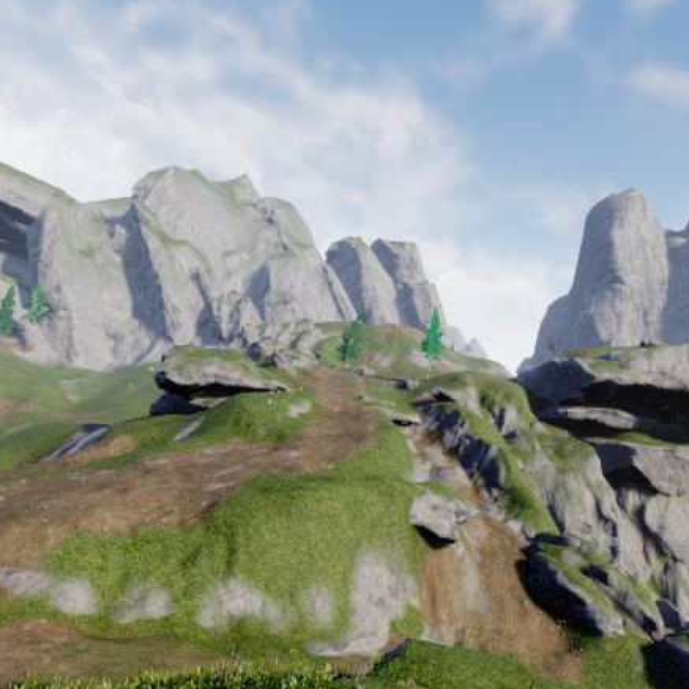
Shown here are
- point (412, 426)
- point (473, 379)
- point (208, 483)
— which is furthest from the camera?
point (473, 379)

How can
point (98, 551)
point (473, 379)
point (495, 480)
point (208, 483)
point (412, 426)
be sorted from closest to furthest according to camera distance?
point (98, 551) < point (208, 483) < point (495, 480) < point (412, 426) < point (473, 379)

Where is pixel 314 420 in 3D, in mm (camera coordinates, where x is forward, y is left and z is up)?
(46241, 2615, -7268)

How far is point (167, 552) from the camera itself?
2376 centimetres

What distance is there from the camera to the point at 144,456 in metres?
34.3

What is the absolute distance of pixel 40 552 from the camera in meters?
21.8

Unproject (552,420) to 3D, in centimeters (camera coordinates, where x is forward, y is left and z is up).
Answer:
(6179, -2673, -1003)

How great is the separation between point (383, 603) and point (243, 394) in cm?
2619

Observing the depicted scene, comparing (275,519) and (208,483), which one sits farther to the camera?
(208,483)

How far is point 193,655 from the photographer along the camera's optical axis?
19.3 m

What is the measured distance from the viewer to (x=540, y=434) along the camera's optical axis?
2286 inches

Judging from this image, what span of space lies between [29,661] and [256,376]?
129ft

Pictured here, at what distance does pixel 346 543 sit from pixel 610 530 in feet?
110

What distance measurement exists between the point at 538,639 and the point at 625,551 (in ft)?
98.7

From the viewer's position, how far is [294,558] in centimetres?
2472

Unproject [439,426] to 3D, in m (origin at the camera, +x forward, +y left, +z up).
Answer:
(52.97, -10.27, -9.15)

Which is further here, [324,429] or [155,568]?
[324,429]

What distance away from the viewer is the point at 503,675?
1633 cm

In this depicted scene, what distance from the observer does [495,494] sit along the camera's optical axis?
39.6 metres

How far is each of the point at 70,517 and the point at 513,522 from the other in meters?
28.4

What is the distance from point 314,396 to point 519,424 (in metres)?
25.7

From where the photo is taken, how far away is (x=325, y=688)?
13413mm

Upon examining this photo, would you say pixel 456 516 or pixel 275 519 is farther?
pixel 456 516
